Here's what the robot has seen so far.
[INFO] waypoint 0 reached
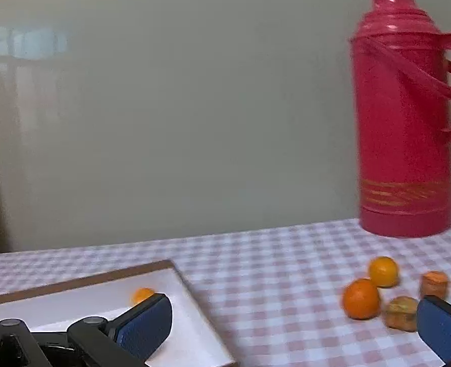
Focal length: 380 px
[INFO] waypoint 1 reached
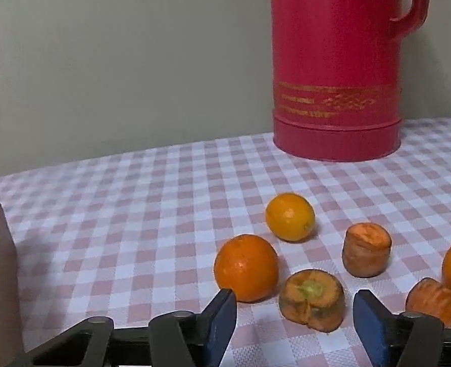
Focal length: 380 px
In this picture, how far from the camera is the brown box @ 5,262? Approximately 23.0 cm.
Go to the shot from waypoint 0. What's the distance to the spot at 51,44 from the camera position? Maybe 62.8 cm.
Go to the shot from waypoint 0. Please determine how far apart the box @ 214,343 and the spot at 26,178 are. Somewhere around 57.8 cm.
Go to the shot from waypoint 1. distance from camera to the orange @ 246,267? Somewhere near 20.4 cm.
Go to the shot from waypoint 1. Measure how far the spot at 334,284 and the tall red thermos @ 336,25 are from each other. Approximately 25.8 cm.
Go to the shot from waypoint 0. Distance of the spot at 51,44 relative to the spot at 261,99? They're about 41.2 cm apart.
